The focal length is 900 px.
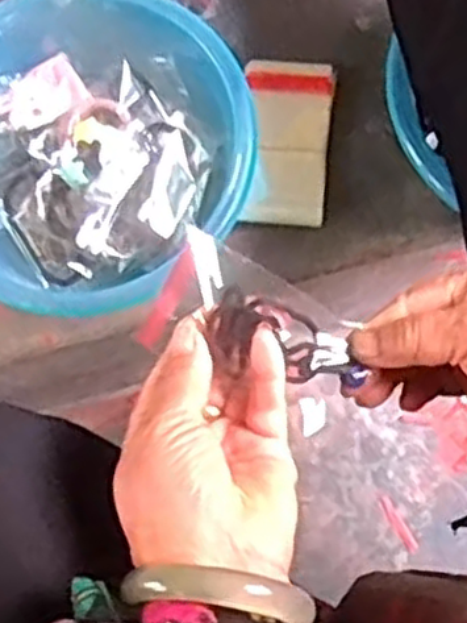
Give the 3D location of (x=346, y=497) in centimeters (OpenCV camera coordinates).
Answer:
(9.9, 16.2, 77.6)

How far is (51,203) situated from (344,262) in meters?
0.20

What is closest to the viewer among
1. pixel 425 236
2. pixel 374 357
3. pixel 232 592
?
pixel 232 592

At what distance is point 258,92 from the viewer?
656mm

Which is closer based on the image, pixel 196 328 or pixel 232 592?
pixel 232 592

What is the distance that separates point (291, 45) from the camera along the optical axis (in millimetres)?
682

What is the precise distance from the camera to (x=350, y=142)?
0.66 meters

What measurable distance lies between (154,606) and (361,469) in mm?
469

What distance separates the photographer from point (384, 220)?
0.64 metres

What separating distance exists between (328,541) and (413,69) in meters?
0.41

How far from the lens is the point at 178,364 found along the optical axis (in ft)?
1.29

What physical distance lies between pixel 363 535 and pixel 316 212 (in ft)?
0.98

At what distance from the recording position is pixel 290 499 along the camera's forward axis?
0.38m

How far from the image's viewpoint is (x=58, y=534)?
1.290 feet

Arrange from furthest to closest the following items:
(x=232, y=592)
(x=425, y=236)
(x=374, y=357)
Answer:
(x=425, y=236) > (x=374, y=357) > (x=232, y=592)

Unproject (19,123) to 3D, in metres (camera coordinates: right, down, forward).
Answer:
(-0.142, -0.125, 0.616)

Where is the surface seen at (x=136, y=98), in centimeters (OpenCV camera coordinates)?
(-6.5, -14.5, 62.5)

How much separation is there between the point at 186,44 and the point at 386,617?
0.42 m

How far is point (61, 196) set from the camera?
24.19 inches

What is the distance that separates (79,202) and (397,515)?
1.255 feet

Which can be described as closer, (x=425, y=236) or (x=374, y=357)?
(x=374, y=357)

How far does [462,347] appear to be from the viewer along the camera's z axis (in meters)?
0.38
